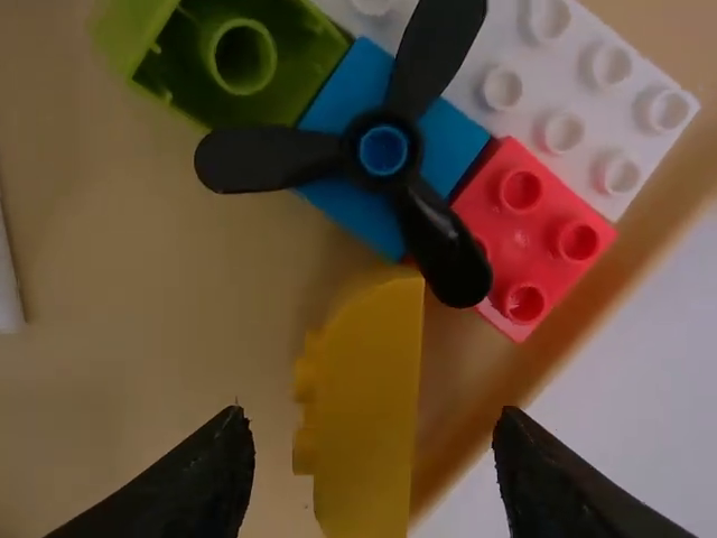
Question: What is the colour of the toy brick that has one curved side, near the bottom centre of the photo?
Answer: Orange-yellow

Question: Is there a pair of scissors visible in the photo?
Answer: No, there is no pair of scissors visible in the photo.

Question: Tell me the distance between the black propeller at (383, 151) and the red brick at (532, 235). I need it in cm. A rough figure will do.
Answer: Approximately 4 centimetres.

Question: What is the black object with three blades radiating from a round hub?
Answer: A toy propeller

